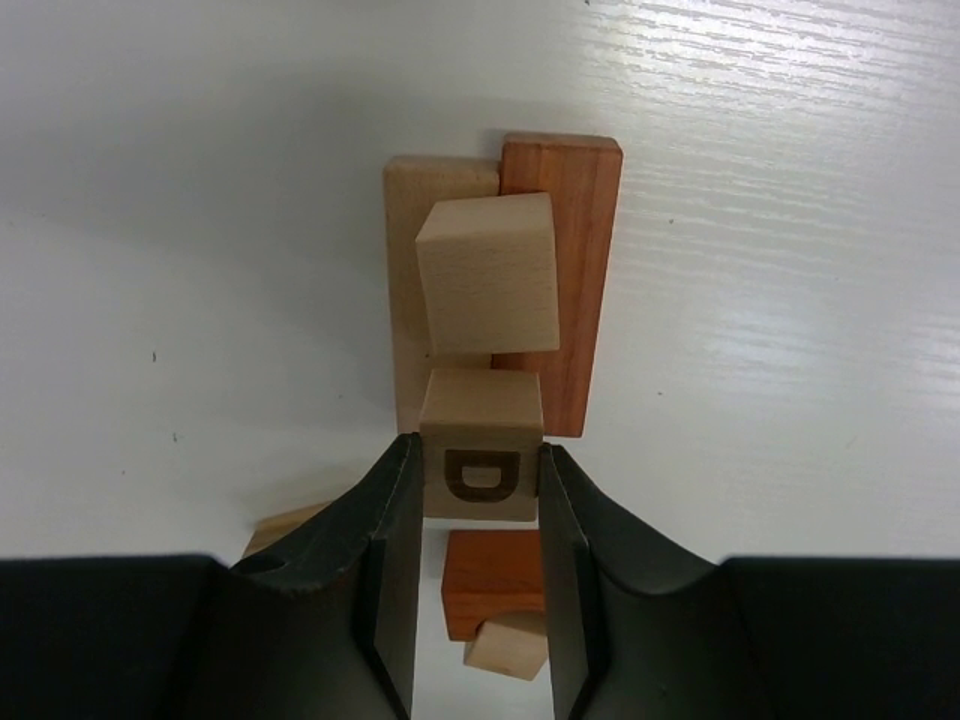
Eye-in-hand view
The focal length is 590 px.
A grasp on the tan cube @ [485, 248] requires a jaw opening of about 2.9 cm.
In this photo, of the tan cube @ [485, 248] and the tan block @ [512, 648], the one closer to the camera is the tan cube.
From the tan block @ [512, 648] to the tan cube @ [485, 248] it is 16.6 cm.
